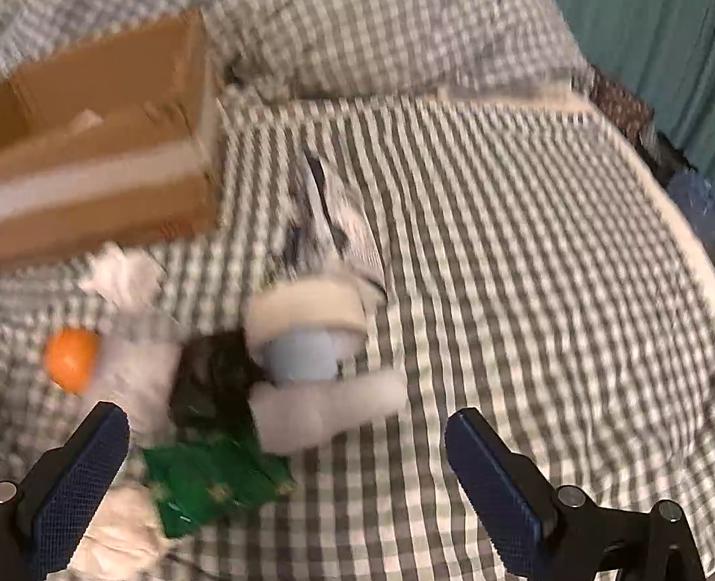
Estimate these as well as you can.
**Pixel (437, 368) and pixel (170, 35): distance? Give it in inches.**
16.9 in.

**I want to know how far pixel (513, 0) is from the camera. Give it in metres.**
0.401 m.

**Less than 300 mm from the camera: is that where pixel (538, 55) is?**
No.

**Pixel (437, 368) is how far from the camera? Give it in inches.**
11.1 in.

